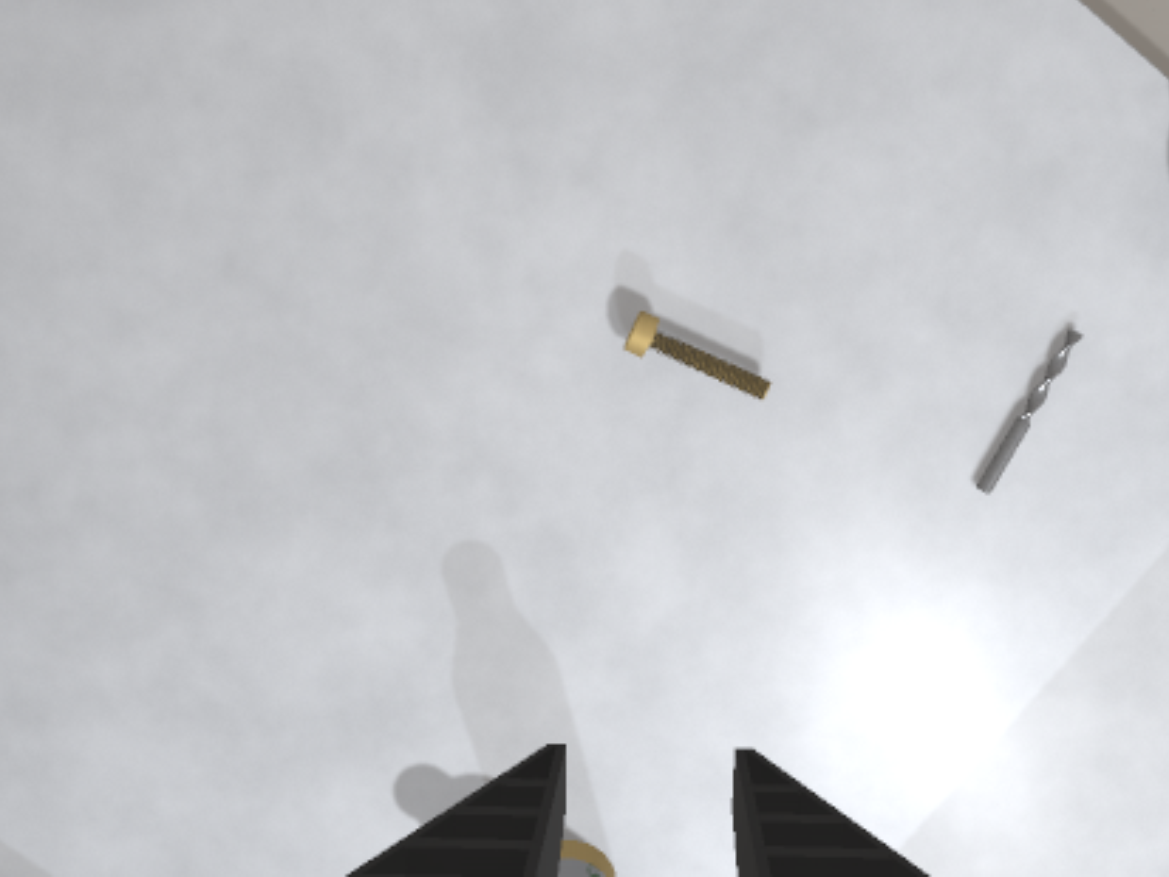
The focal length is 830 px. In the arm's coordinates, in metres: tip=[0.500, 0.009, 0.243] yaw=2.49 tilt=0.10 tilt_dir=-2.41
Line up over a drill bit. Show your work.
Drill bit: at (1023, 420)
Spot straight below the gripper: (646, 423)
Error right in the picture ≈ 0.203 m
Error up in the picture ≈ 0.008 m
Picture right, in the arm's axes = (cos(yaw), sin(yaw)) = (cos(2.49), sin(2.49)) = (-0.795, 0.606)
Picture up, in the arm's axes = (-sin(yaw), cos(yaw)) = (-0.606, -0.795)
Move = error right * picture right + error up * picture up = 0.203 * (-0.795, 0.606) + 0.008 * (-0.606, -0.795) = (-0.166, 0.117) m
Goal = tip + move = (0.500, 0.009) + (-0.166, 0.117) = (0.334, 0.126) m
Length of the move = sqrt((-0.166)^2 + 0.117^2) = 0.203 m
Lined up already (within 0.02 m)? 0.203 >= 0.02, so no
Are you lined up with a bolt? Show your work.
Bolt: at (692, 357)
Spot straight below the gripper: (646, 423)
Error right in the picture ≈ 0.022 m
Error up in the picture ≈ 0.038 m
Picture right, in the arm's axes = (cos(yaw), sin(yaw)) = (cos(2.49), sin(2.49)) = (-0.795, 0.606)
Picture up, in the arm's axes = (-sin(yaw), cos(yaw)) = (-0.606, -0.795)
Move = error right * picture right + error up * picture up = 0.022 * (-0.795, 0.606) + 0.038 * (-0.606, -0.795) = (-0.041, -0.017) m
Goal = tip + move = (0.500, 0.009) + (-0.041, -0.017) = (0.459, -0.008) m
Length of the move = sqrt((-0.041)^2 + (-0.017)^2) = 0.044 m
Lined up (within 0.02 m)? 0.044 >= 0.02, so no
